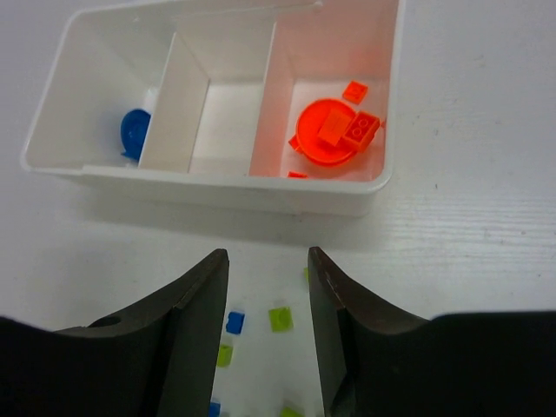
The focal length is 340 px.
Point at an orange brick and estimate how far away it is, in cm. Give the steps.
Position in the image: (336, 122)
Opposite edges: (326, 141), (342, 113)
Apparent size = √((342 - 326)² + (141 - 113)²) = 32 px
Actual size ≈ 2.2 cm
Distance from the camera = focal length · actual size / apparent size = 340 · 2.2 / 32 = 23.4 cm
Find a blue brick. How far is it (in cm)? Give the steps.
Position in the image: (234, 325)
Opposite edges: (232, 334), (237, 312)
Apparent size = √((237 - 232)² + (334 - 312)²) = 23 px
Actual size ≈ 1.7 cm
Distance from the camera = focal length · actual size / apparent size = 340 · 1.7 / 23 = 25.1 cm
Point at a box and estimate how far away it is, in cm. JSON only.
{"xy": [224, 73], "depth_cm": 31.8}
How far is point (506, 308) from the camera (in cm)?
22.3
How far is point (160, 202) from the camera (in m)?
0.32
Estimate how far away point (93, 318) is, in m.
0.31
